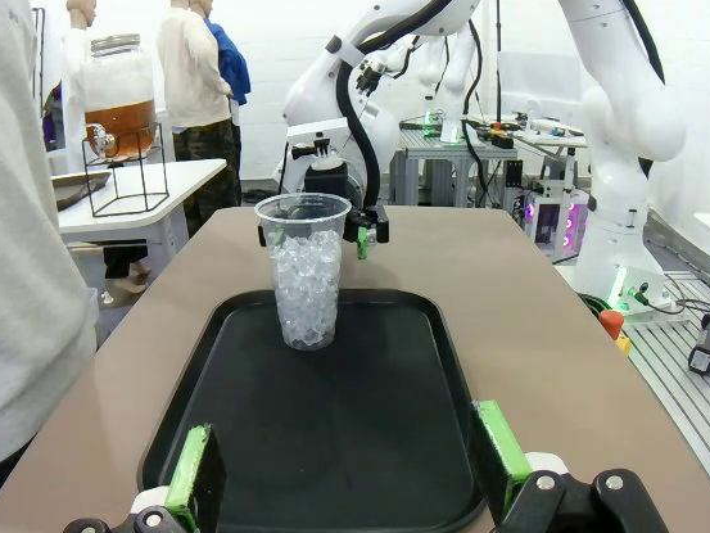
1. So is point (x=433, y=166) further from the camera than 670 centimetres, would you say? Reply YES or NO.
NO
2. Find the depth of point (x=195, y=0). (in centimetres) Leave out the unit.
202.6
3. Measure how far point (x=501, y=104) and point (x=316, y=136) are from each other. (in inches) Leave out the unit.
96.1
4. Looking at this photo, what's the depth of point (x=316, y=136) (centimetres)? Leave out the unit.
55.4
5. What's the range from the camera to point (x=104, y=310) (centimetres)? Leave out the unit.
226.6
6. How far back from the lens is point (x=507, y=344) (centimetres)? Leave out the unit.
48.6
